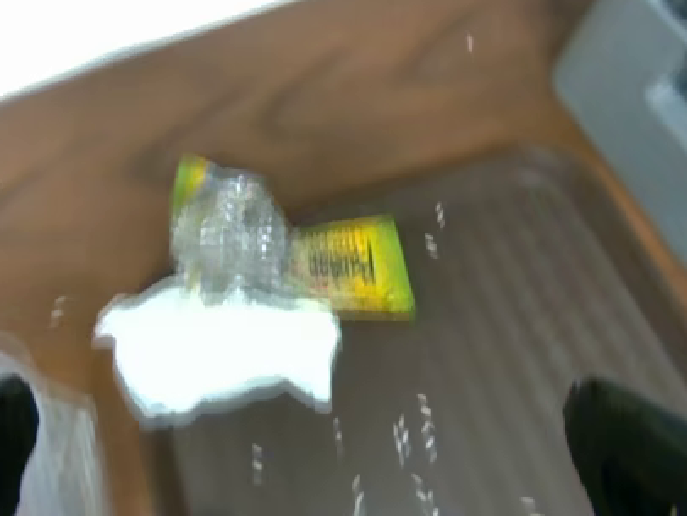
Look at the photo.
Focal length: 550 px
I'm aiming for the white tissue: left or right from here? left
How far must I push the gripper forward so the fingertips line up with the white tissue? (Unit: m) 0.159
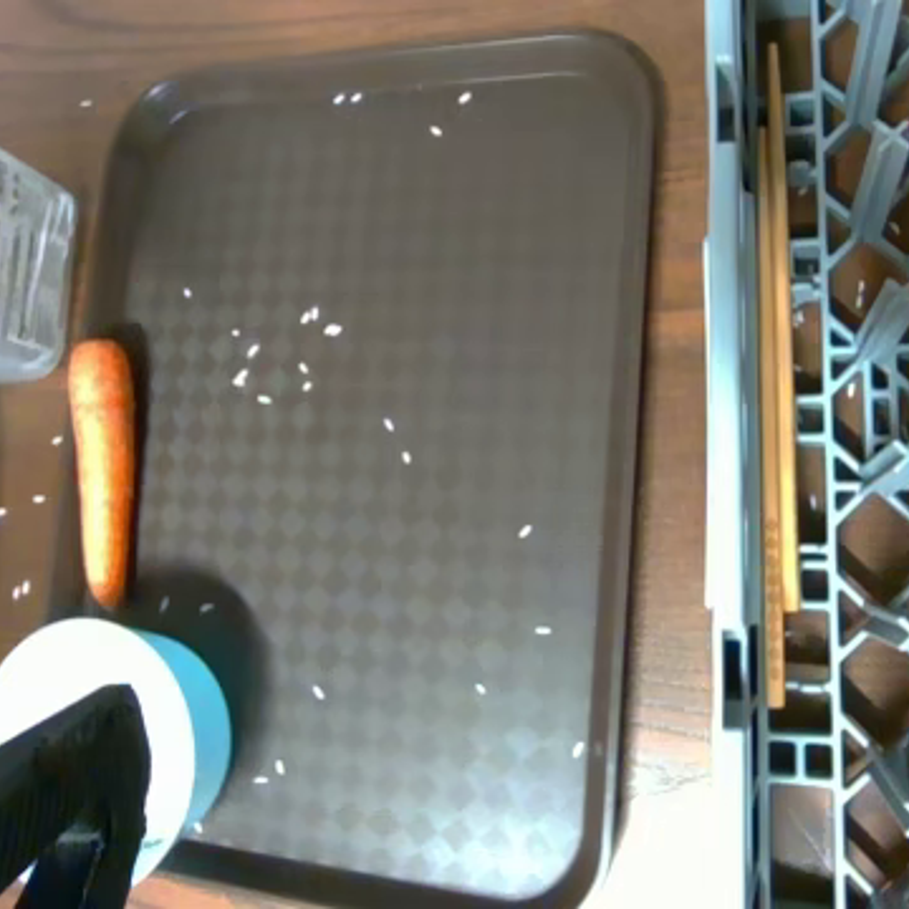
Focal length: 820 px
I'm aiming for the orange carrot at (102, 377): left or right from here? left
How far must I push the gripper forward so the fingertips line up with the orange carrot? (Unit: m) 0.317
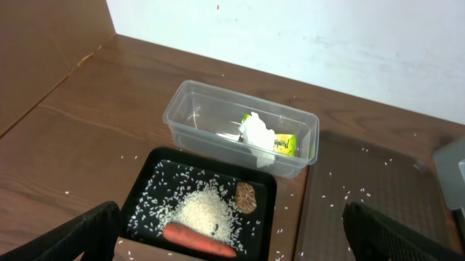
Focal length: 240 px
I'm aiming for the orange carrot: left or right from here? left
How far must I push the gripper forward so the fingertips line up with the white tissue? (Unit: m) 0.407
